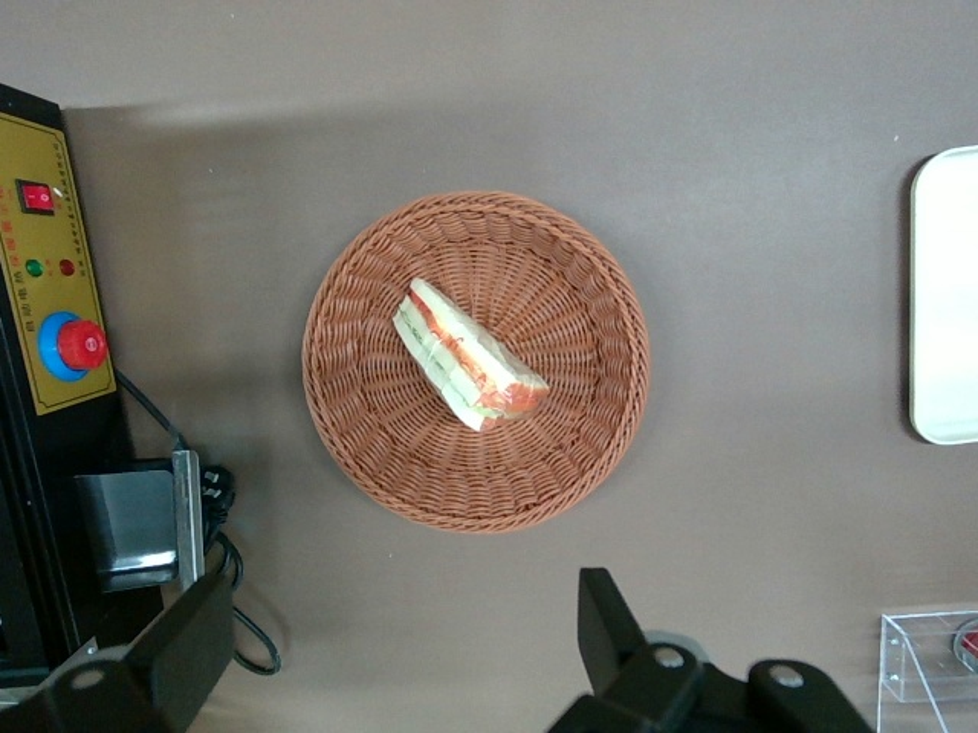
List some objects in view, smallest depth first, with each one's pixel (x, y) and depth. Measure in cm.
- wrapped sandwich: [482, 382]; 43.2 cm
- black yellow control box: [63, 417]; 48.2 cm
- white tray: [945, 193]; 51.7 cm
- round wicker basket: [543, 284]; 52.5 cm
- clear acrylic box: [923, 686]; 60.5 cm

